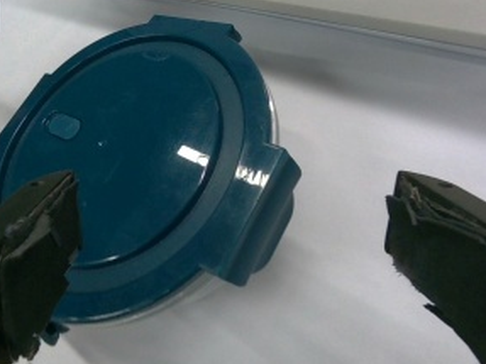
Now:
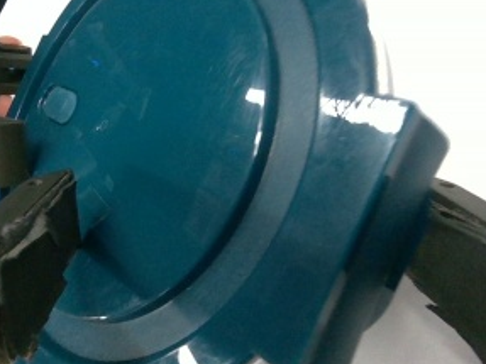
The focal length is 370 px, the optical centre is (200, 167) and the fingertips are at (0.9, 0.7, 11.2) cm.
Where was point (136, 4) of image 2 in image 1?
[128, 68]
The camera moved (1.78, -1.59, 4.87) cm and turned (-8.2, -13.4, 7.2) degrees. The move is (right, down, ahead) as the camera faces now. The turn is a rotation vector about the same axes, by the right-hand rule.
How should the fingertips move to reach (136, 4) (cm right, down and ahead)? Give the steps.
Match in image 1: (128, 68)
Lens distortion: small
With the camera's turn undone = (128, 68) rotated by (8.2, 13.4, -7.2) degrees = (199, 16)
Parallax in x = 199 - 136 = 63 px
Pixels from centre = 199 - 200 = -1 px
Depth = (focal length * move right - pixels from centre * move ahead) / parallax = (370 * 1.78 - (-1) * 4.87) / 63 = (658.6 - (-4.87)) / 63 = 663.47 / 63 = 10.5 cm
Right of the camera = (x - centre x) * depth / focal length = (136 - 200) * 10.5 / 370 = -1.8 cm
Down from the camera = (y - centre y) * depth / focal length = (4 - 167) * 10.5 / 370 = -4.6 cm
Offset = (right, down, depth) - fingertips = (-1.8, -4.6, 10.5) - (0.9, 0.7, 11.2) = (-2.7, -5.3, -0.7) cm
Would closing now pinch that exact spot? no
